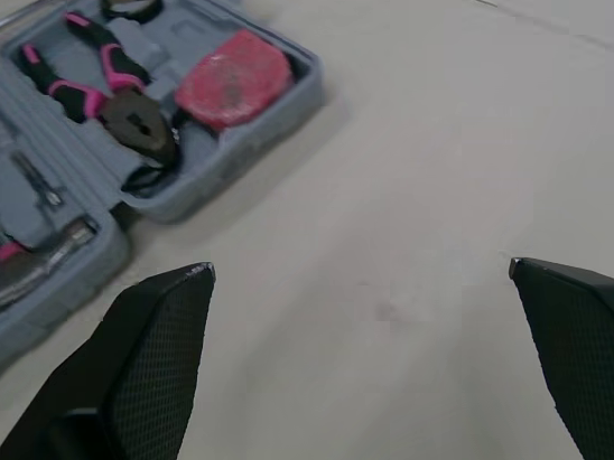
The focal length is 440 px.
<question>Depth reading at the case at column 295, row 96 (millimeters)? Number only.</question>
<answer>219</answer>
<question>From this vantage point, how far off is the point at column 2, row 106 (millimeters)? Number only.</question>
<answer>259</answer>
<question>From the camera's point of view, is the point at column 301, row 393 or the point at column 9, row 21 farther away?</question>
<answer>point at column 9, row 21</answer>
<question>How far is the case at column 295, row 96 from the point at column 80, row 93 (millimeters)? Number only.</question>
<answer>126</answer>
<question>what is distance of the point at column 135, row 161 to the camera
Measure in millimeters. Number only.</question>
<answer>220</answer>
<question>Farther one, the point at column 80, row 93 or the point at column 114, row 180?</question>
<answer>point at column 80, row 93</answer>
